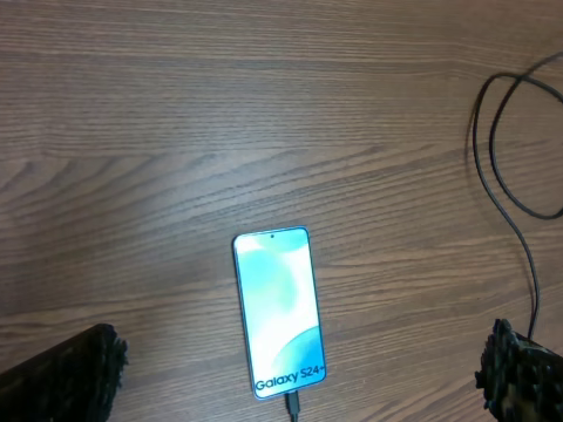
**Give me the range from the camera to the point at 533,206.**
0.483 meters

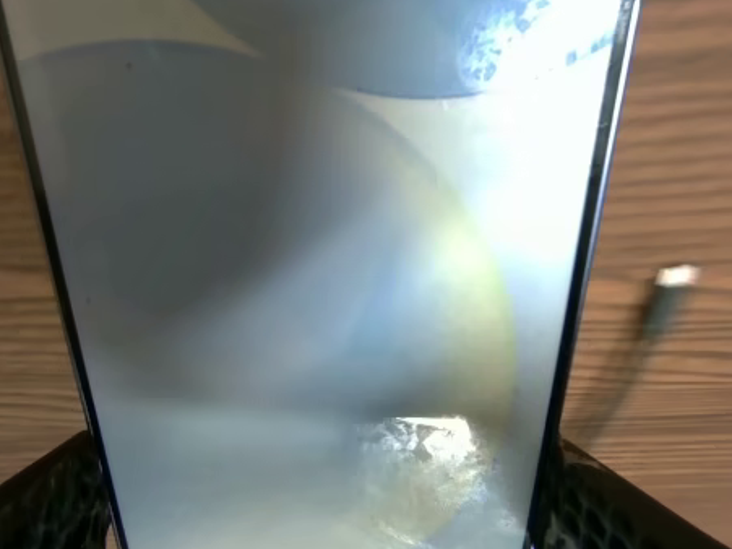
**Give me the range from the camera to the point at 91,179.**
0.067 meters

